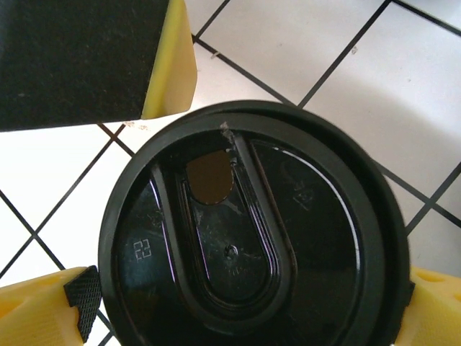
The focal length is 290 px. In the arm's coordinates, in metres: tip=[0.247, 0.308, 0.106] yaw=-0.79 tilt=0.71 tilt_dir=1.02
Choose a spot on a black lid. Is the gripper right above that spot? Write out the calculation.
Black lid: pixel (252, 224)
Going straight down, the gripper lands at: (236, 281)
Error right in the picture ≈ 0.008 m
Error up in the picture ≈ 0.018 m
Picture right, in the arm's axes = (cos(yaw), sin(yaw)) = (cos(-0.79), sin(-0.79)) = (0.704, -0.710)
Picture up, in the arm's axes = (-sin(yaw), cos(yaw)) = (0.710, 0.704)
Move = error right · picture right + error up · picture up = 0.008 · (0.704, -0.710) + 0.018 · (0.710, 0.704) = (0.018, 0.007) m
Goal = tip + move = (0.247, 0.308) + (0.018, 0.007) = (0.265, 0.315) m
Distance to move = √(0.018² + 0.007²) = 0.019 m
Lined up (within 0.02 m)? 0.019 < 0.02, so yes
